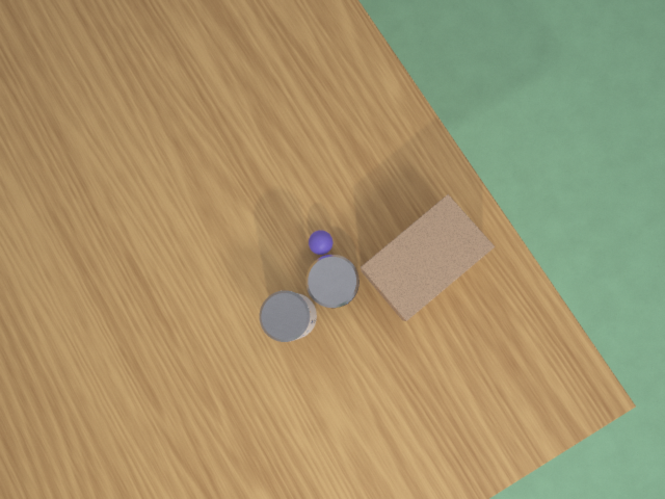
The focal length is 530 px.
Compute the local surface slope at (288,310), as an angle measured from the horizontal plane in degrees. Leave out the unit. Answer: 0
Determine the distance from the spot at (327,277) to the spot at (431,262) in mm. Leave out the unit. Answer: 167
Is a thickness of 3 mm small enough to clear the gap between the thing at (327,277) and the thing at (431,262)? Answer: Yes.
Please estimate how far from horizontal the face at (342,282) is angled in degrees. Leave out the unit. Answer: 0
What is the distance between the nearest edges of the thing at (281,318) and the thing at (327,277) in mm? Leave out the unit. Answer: 5
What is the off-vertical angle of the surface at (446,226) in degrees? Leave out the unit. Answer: 90
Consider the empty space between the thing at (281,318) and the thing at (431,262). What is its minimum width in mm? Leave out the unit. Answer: 95
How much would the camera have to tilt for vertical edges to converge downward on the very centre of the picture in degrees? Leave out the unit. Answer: 8
